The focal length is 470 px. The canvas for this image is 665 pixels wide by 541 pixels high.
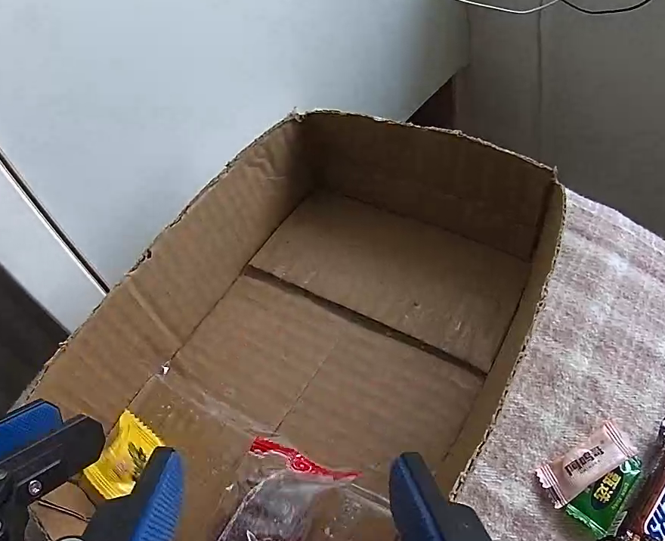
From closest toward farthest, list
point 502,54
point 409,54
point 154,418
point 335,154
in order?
point 154,418 < point 335,154 < point 409,54 < point 502,54

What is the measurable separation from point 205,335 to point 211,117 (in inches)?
6.70

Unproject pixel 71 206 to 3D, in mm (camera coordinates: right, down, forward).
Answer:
(-162, -46, 259)

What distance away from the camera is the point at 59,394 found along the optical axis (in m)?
0.186

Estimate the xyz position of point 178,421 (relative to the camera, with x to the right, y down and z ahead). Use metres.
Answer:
(-0.078, 0.076, 0.217)

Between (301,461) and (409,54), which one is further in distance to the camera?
(409,54)

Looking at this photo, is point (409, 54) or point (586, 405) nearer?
point (586, 405)

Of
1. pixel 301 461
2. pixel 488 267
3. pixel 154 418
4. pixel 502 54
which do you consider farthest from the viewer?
pixel 502 54

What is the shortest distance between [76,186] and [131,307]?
0.103 metres

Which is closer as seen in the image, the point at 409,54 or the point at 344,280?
the point at 344,280

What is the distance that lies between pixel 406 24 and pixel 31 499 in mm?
556

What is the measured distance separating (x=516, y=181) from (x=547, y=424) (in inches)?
4.83

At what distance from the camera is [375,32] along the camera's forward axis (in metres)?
0.450

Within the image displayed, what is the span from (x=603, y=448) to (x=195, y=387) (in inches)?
8.18

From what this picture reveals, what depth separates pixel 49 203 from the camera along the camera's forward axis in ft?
0.804

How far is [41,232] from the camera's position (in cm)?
24.2

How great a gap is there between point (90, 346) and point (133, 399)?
4.6 centimetres

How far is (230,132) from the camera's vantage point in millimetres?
350

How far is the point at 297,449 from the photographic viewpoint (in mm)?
203

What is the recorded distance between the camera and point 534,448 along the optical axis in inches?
7.57

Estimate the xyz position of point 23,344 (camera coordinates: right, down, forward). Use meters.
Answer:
(-0.303, 0.064, 0.382)

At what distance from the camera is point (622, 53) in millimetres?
475

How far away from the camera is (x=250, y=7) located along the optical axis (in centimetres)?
31.1
